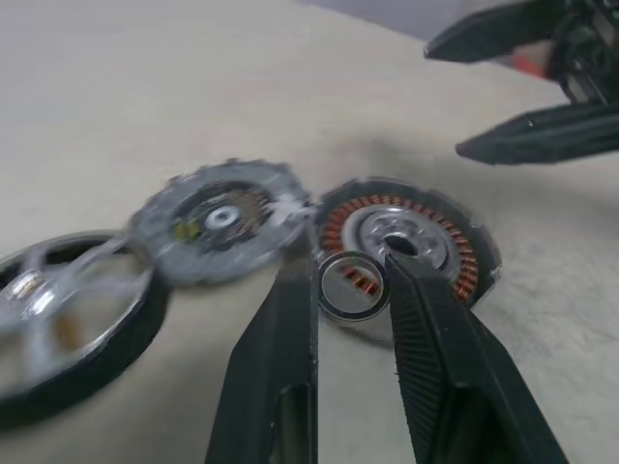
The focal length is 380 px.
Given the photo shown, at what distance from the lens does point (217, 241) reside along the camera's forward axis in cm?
17.7

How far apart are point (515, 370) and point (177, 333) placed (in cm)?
13.3

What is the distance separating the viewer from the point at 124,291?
157mm

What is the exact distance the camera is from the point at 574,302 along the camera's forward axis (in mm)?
213

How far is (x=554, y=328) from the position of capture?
0.197 metres

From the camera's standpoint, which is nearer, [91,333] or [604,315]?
[91,333]

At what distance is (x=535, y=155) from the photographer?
0.556ft

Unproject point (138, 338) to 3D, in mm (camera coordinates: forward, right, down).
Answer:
(149, -67, 41)

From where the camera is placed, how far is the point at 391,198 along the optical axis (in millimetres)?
203

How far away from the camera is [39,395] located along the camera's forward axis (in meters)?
0.127

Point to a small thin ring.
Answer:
[350, 286]

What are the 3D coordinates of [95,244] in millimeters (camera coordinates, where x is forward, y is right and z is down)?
(172, -98, 5)

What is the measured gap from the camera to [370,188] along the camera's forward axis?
0.676 feet

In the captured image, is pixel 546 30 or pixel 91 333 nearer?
pixel 91 333

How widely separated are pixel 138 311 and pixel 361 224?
106 millimetres

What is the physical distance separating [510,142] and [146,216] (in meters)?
0.173

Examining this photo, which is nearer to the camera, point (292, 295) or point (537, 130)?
point (292, 295)

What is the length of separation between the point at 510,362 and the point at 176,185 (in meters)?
0.181
